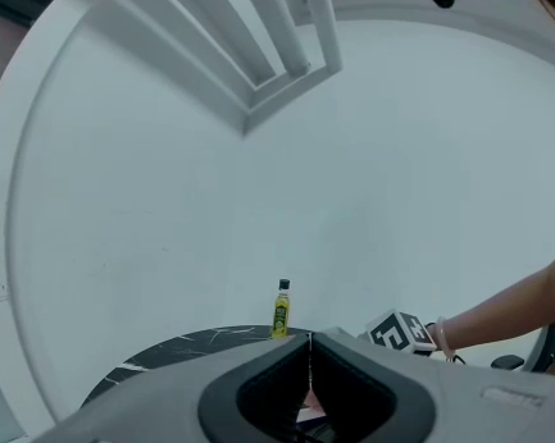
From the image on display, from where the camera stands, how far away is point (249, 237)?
1061mm

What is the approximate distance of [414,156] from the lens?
73.1cm

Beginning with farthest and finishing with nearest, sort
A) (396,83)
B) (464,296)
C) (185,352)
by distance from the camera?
(396,83), (464,296), (185,352)

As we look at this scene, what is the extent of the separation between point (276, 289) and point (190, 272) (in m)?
0.431

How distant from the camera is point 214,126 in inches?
37.22

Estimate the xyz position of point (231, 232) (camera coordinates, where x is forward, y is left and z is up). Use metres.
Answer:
(1.120, 0.265, -0.060)

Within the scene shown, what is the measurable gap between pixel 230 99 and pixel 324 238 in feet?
2.993

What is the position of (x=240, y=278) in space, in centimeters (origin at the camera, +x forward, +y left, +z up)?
(106.6, 21.4, -31.6)

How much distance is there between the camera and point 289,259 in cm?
95.1

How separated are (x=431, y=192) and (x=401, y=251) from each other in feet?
0.991

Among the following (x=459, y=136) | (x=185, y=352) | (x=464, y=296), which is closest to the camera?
(x=185, y=352)

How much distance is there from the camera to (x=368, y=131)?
834 mm

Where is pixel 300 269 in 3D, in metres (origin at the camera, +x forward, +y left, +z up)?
(0.920, -0.109, -0.235)

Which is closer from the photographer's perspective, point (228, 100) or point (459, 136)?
point (459, 136)

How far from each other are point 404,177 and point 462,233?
36.9cm

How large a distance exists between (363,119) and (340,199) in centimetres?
42.6

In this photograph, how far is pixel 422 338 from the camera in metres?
0.191

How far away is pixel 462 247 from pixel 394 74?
37.76 inches

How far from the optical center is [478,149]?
0.594m

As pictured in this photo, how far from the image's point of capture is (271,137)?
1.062 metres

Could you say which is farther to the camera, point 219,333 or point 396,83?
point 396,83

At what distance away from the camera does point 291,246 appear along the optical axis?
951 mm

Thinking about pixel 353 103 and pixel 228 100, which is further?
pixel 228 100
